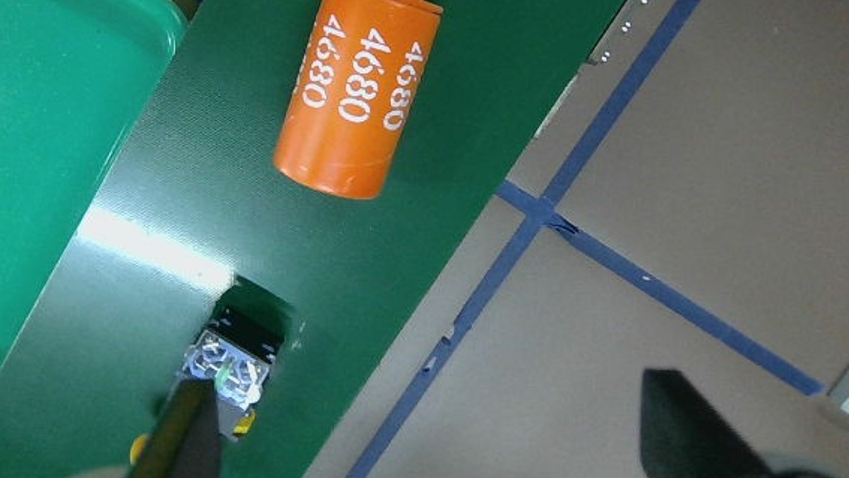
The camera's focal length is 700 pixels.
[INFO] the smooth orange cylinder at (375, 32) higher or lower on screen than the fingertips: higher
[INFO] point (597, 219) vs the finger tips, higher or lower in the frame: higher
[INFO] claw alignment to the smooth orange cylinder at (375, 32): 0.4 inches to the left; 3.4 inches up
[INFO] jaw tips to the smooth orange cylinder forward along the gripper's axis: 4.2 inches
